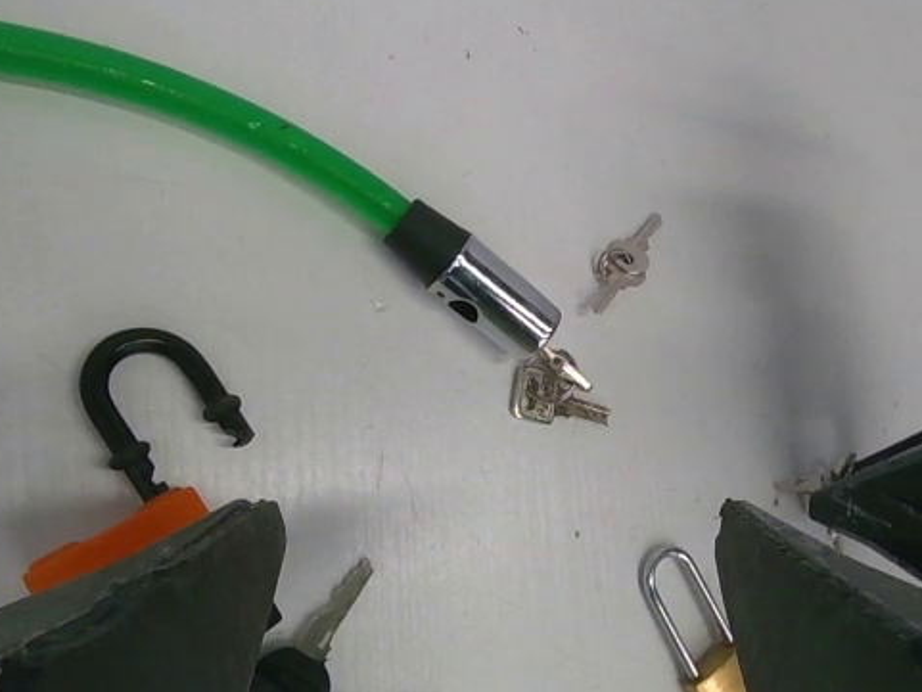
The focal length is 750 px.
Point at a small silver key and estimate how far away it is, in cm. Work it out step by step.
Position in the image: (315, 639)
Edge pixels: (308, 654), (358, 561)
Size in pixels = √((358 − 308)² + (654 − 561)²) = 106 px
Actual size ≈ 2.9 cm
Depth = focal length × actual size ÷ size in pixels = 750 × 2.9 ÷ 106 = 20.5 cm
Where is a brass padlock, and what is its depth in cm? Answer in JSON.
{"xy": [715, 689], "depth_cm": 27.2}
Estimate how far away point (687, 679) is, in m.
0.277
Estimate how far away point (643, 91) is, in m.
0.296
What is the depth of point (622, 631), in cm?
26.5
